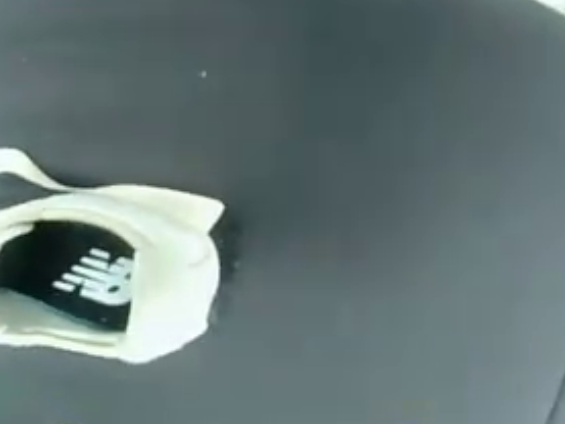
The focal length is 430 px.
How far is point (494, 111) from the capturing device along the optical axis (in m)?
0.265

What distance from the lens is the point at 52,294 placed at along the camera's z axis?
22.5 centimetres

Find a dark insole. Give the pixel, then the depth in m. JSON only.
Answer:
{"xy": [76, 282], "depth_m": 0.229}

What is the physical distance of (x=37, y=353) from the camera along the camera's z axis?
0.931 feet

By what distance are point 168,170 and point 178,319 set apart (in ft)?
0.400

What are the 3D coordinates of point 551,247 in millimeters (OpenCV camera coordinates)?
(199, 18, 273)

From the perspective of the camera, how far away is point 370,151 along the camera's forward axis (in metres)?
0.269

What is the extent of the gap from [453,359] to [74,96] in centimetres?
32.5

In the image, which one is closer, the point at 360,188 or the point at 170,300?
the point at 170,300

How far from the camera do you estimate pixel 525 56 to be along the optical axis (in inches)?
10.28

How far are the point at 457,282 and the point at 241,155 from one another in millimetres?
167

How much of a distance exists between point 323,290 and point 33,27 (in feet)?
0.930

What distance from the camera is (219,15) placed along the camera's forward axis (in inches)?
10.29

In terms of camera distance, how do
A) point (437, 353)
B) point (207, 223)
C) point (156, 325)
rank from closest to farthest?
point (156, 325) → point (207, 223) → point (437, 353)

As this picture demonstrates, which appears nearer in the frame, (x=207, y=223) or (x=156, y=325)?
(x=156, y=325)

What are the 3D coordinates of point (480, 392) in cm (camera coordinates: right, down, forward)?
(15.5, 13.0, 28.4)

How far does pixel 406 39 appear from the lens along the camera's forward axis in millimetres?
262

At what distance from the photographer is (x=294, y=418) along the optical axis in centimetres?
28.6
